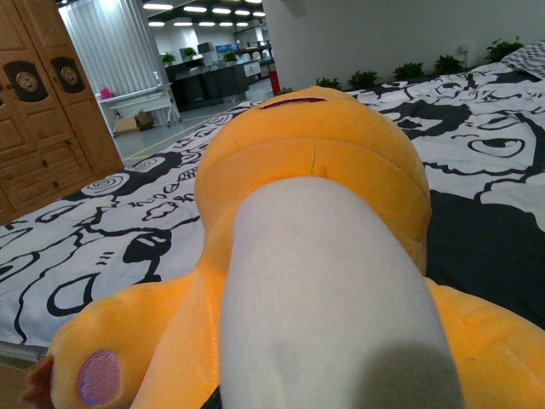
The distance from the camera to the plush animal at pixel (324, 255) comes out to 10.1 cm.
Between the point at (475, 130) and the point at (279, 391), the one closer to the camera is the point at (279, 391).
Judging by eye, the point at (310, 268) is 9.7 cm from the camera.
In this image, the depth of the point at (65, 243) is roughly 56.1 cm.
